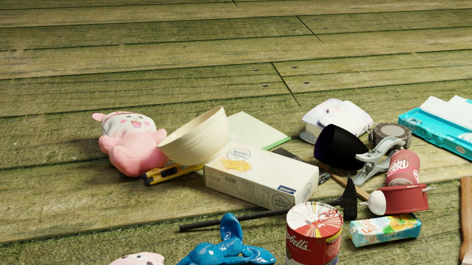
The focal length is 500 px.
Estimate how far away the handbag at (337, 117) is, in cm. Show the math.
Edge pixels: (300, 135), (372, 123)
Physical size across the view ≈ 17.8 cm
Apparent size = √((372 − 300)² + (135 − 123)²) = 73 px
Depth = focal length × physical size / apparent size = 500 × 17.8 / 73 = 121.9 cm
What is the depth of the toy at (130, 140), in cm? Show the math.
Edge pixels: (99, 137), (166, 137)
Physical size across the view ≈ 14.3 cm
Apparent size = 166 − 99 = 67 px
Depth = focal length × physical size / apparent size = 500 × 14.3 / 67 = 106.7 cm
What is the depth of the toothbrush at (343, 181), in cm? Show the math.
Edge pixels: (317, 164), (368, 198)
Physical size across the view ≈ 12.6 cm
Apparent size = √((368 − 317)² + (198 − 164)²) = 61 px
Depth = focal length × physical size / apparent size = 500 × 12.6 / 61 = 103.3 cm
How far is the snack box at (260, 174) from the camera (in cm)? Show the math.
Edge pixels: (208, 162), (312, 195)
Physical size across the view ≈ 21.7 cm
Apparent size = √((312 − 208)² + (195 − 162)²) = 109 px
Depth = focal length × physical size / apparent size = 500 × 21.7 / 109 = 99.5 cm
